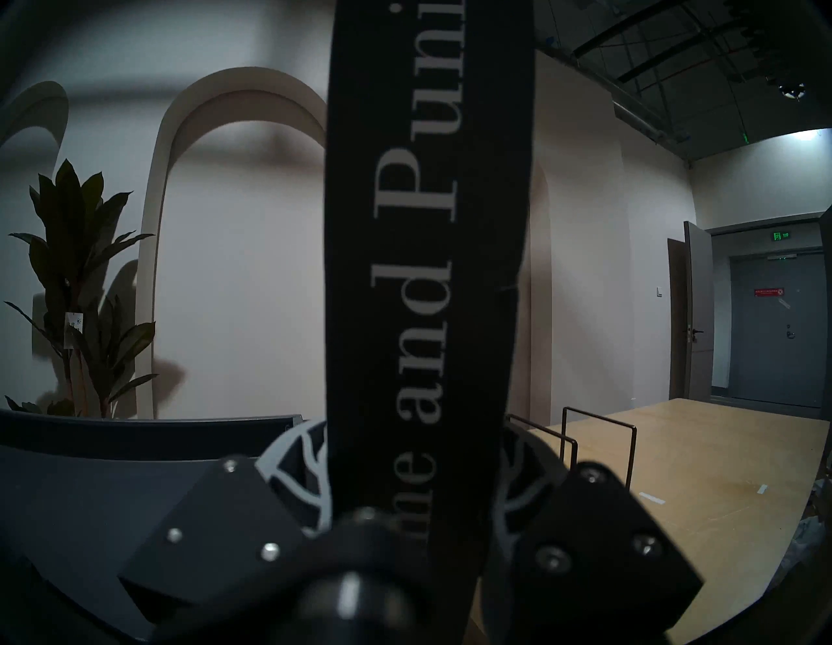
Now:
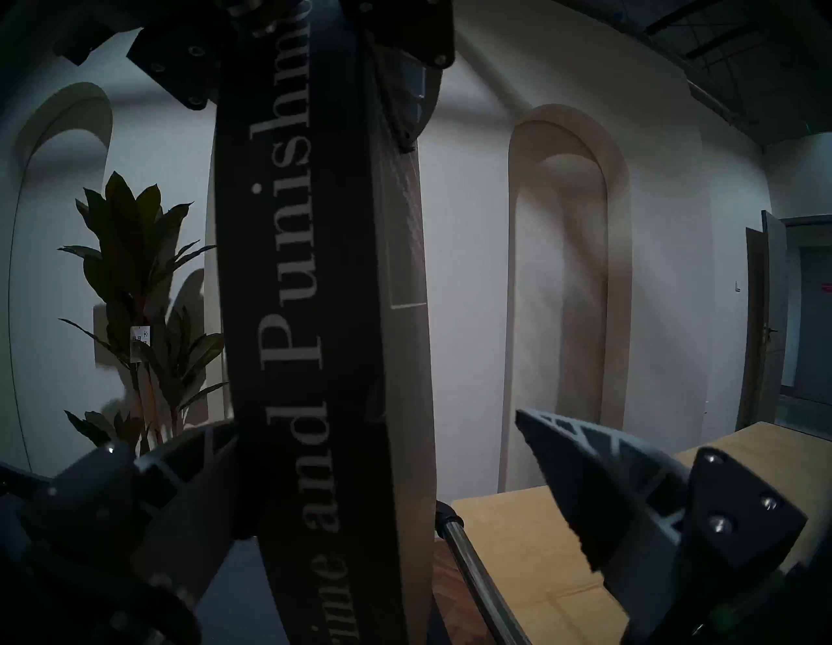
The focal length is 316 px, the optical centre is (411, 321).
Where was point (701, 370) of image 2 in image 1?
[624, 366]
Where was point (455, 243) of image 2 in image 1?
hidden
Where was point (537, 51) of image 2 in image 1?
hidden
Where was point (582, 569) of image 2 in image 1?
hidden
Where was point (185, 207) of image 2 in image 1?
[125, 196]
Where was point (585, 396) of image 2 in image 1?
[517, 392]
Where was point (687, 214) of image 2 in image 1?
[605, 224]
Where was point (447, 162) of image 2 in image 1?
hidden
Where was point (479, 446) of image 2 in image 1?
hidden
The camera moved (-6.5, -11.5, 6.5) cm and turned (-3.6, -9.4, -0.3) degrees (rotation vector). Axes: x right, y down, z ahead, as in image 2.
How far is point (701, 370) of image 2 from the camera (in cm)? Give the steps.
Match in image 1: (624, 366)
Lens distortion: too large to triangulate
Estimated depth ≈ 181.7 cm
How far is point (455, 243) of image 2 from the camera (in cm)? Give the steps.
Match in image 1: hidden, so can't triangulate
Estimated depth ≈ 139.0 cm
